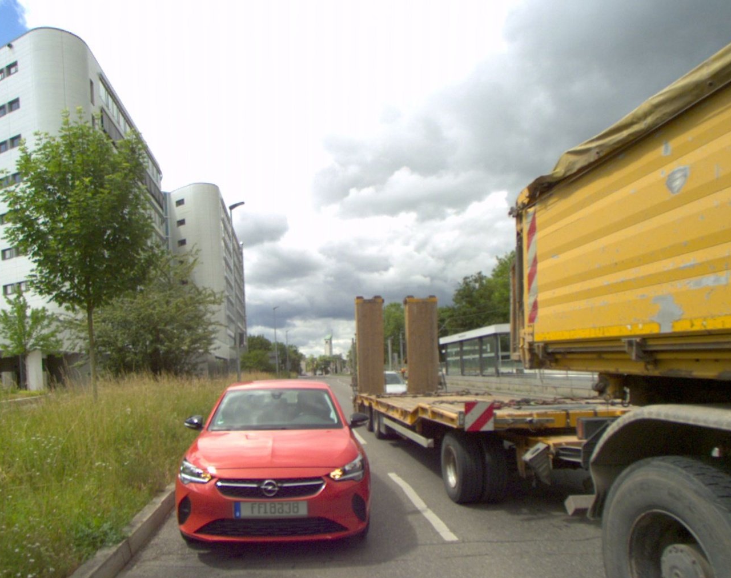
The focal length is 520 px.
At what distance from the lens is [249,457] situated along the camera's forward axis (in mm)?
4320

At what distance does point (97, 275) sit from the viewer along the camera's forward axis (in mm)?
10174

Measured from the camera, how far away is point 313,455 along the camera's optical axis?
448 centimetres

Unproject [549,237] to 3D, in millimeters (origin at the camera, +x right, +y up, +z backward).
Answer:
(1096, 285, -3442)

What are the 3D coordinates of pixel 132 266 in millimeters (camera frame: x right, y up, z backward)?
(-5356, 510, -11513)

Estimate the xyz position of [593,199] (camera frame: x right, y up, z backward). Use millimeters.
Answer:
(1146, 430, -2972)

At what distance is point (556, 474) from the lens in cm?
470

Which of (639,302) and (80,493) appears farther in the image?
(80,493)

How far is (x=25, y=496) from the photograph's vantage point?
476 cm

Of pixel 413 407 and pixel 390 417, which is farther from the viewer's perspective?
pixel 413 407

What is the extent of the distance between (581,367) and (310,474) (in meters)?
2.15

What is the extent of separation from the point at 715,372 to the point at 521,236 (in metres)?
1.82

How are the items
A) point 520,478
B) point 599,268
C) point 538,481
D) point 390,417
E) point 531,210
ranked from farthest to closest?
point 390,417 → point 520,478 → point 538,481 → point 531,210 → point 599,268

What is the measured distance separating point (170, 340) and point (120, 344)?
1768mm

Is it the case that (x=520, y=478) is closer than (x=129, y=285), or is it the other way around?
(x=520, y=478)

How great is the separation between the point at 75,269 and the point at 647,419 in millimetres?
10121

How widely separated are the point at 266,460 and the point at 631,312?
2.95 meters

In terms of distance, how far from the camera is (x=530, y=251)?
12.6 feet

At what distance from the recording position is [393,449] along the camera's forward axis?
33.7ft

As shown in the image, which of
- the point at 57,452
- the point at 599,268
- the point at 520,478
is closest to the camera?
the point at 599,268

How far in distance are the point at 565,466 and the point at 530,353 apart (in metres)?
1.75

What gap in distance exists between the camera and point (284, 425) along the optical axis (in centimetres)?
682

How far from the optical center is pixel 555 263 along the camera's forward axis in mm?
3341
